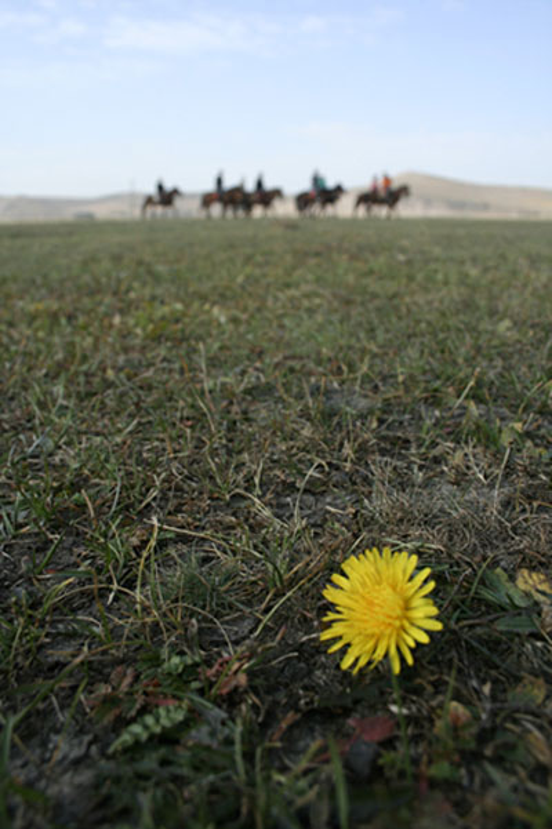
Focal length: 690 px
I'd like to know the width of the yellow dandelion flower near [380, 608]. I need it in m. Approx. 0.041 m.
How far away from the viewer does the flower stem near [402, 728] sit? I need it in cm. Approx. 18.9 cm.
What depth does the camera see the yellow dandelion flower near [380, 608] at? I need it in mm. Approx. 217 mm.
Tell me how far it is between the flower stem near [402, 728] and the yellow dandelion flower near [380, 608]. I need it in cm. Approx. 3.7 cm.
